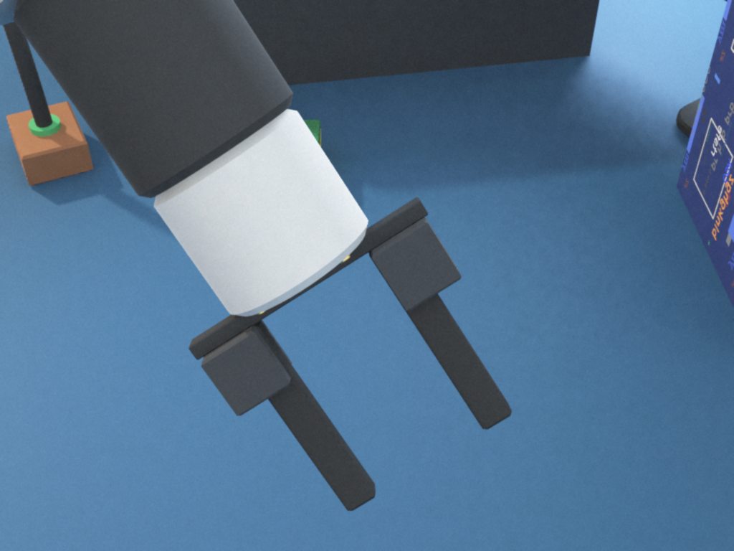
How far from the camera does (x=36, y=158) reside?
763mm

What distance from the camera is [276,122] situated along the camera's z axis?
32.5 centimetres

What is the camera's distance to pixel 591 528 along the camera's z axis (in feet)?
1.811

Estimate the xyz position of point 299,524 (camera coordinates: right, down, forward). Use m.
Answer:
(-0.038, 0.140, 0.553)

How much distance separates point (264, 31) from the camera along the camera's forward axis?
84.6 cm

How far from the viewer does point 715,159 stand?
0.701 meters

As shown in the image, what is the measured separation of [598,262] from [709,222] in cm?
8.7

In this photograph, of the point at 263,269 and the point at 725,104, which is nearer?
the point at 263,269

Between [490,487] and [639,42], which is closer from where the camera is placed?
[490,487]

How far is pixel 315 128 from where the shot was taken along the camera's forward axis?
78.4 cm

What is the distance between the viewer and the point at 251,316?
0.353 meters

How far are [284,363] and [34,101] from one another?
0.487m

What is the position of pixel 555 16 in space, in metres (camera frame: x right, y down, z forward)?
(0.171, -0.234, 0.890)

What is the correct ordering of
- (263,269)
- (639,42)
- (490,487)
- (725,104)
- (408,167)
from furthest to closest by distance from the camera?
(639,42)
(408,167)
(725,104)
(490,487)
(263,269)

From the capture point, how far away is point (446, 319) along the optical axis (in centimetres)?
35.5

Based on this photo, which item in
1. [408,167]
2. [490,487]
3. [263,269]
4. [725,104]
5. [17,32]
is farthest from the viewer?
[408,167]

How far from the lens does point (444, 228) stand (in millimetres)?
741

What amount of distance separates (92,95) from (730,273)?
0.506m

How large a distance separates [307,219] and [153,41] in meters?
0.074

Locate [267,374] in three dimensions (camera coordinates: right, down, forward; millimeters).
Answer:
(-35, 35, 352)

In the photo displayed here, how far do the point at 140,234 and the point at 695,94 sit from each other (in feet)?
1.642

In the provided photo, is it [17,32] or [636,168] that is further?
[636,168]

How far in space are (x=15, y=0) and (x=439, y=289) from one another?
0.552ft
